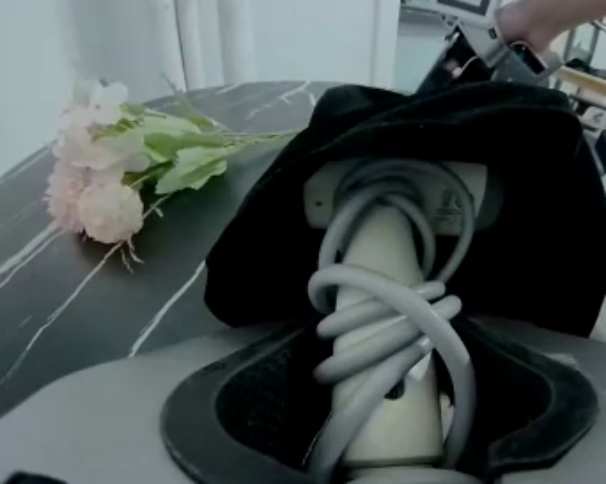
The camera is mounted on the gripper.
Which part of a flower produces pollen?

The anther

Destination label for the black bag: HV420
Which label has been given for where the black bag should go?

The black bag should go to HV420.

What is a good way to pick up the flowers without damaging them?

Grip the stems gently

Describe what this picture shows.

A pale device with a grey cord wrapped around it sits in front of soft black fabric, with pink flowers lying on a dark, white-veined table.

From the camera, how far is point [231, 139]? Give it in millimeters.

246 mm

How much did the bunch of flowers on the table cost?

I can't tell the price of the flowers from this photo.

